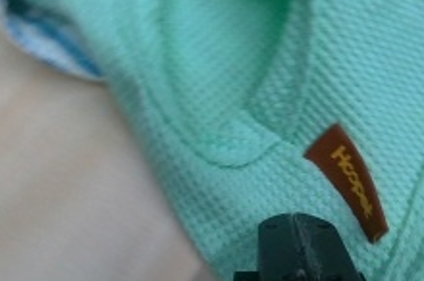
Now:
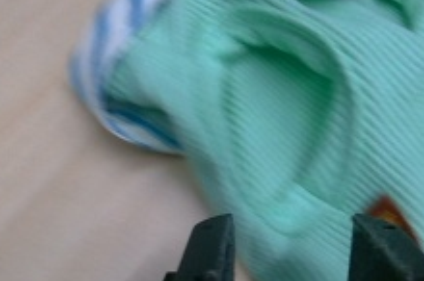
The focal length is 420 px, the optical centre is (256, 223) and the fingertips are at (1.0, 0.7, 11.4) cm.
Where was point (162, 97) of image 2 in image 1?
[77, 6]
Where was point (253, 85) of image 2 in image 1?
out of view
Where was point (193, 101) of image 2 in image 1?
[116, 12]
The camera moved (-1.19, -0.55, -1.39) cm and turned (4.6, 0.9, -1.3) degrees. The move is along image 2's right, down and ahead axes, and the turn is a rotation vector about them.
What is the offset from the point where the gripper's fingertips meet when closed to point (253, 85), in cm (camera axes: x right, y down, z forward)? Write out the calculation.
Match in image 1: out of view, so can't triangulate
Estimated depth ≈ 12.6 cm
Right of the camera = (x − centre x) × depth / focal length = (253 − 256) × 12.6 / 420 = -0.1 cm
Down from the camera = (y − centre y) × depth / focal length = (85 − 223) × 12.6 / 420 = -4.1 cm
Offset = (right, down, depth) − fingertips = (-0.1, -4.1, 12.6) − (1.0, 0.7, 11.4) = (-1.1, -4.8, 1.2) cm
Would the fingertips close on that exact spot? no
